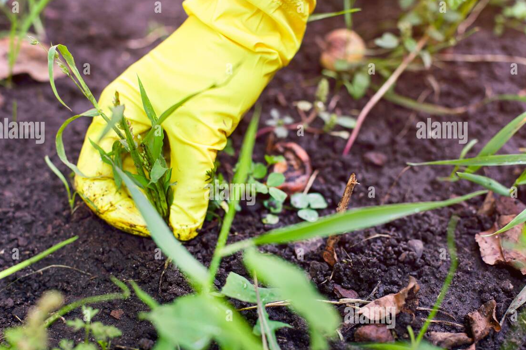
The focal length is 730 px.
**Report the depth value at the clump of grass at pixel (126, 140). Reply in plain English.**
Seen from the camera, the clump of grass at pixel (126, 140) lies at a depth of 17.0 in.

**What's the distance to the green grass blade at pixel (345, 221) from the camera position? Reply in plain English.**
The distance between the lens and the green grass blade at pixel (345, 221) is 14.9 in.

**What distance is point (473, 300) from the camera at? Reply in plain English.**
Point (473, 300) lies at roughly 17.7 in from the camera.

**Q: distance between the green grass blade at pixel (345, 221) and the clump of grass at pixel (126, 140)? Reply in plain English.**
The distance from the green grass blade at pixel (345, 221) to the clump of grass at pixel (126, 140) is 5.5 in.

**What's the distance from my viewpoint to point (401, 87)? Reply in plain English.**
Point (401, 87) is at a depth of 22.9 in.

